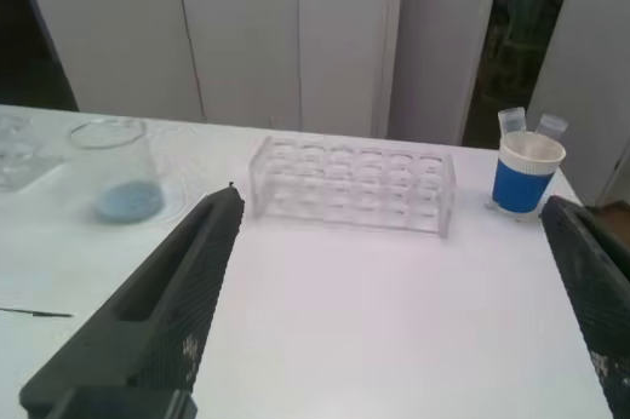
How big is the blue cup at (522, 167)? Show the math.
Actual span: about 10.3 cm
Edge pixels: (502, 209), (539, 135)
Apparent span = sqrt((539 - 502)^2 + (209 - 135)^2) = 83 px
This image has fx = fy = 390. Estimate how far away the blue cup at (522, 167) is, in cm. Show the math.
Depth = focal length * actual span / apparent span = 390 * 10.3 / 83 = 48.4 cm
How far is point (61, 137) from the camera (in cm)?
64.0
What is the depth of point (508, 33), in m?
2.519
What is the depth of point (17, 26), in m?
2.984
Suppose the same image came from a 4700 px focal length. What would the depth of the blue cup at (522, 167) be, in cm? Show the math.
Depth = focal length * actual span / apparent span = 4700 * 10.3 / 83 = 583.3 cm
